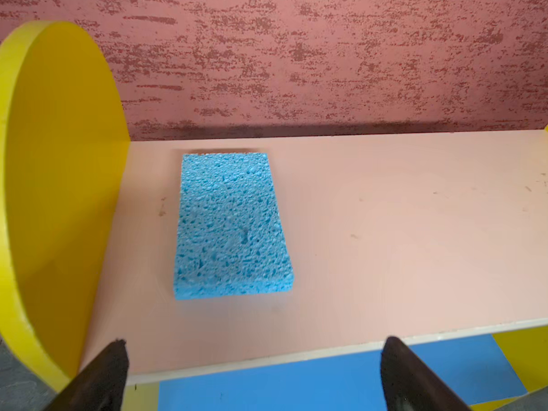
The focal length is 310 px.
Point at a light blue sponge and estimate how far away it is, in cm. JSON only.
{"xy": [231, 248], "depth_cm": 20.6}
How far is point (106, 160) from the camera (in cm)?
23.1
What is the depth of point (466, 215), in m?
0.267
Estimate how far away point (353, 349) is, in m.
0.187
